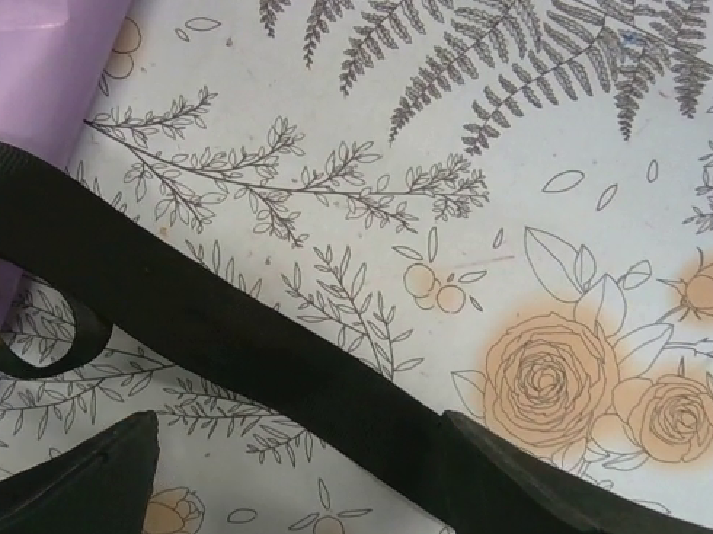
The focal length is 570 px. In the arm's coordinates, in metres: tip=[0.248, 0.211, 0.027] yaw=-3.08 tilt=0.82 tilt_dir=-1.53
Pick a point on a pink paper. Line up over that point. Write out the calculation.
Pink paper: at (18, 61)
Spot straight below the gripper: (295, 418)
Gap right in the picture ≈ -0.060 m
Gap up in the picture ≈ 0.082 m
Picture right, in the arm's axes = (cos(yaw), sin(yaw)) = (cos(-3.08), sin(-3.08)) = (-0.998, -0.062)
Picture up, in the arm's axes = (-sin(yaw), cos(yaw)) = (0.062, -0.998)
Move = gap right × picture right + gap up × picture up = -0.060 × (-0.998, -0.062) + 0.082 × (0.062, -0.998) = (0.065, -0.078) m
Target = tip + move = (0.248, 0.211) + (0.065, -0.078) = (0.313, 0.133) m
Distance to move = √(0.065² + (-0.078)²) = 0.102 m
Lined up before moving (within 0.02 m)? 0.102 ≥ 0.02, so no
